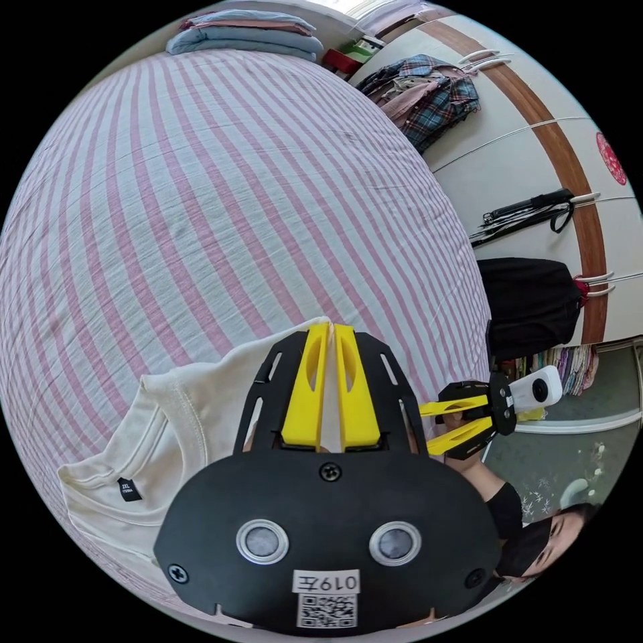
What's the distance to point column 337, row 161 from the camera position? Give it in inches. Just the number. 12.4
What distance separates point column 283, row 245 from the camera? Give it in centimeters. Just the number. 24.6
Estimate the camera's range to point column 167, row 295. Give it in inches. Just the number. 6.6
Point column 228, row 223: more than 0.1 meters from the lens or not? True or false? true
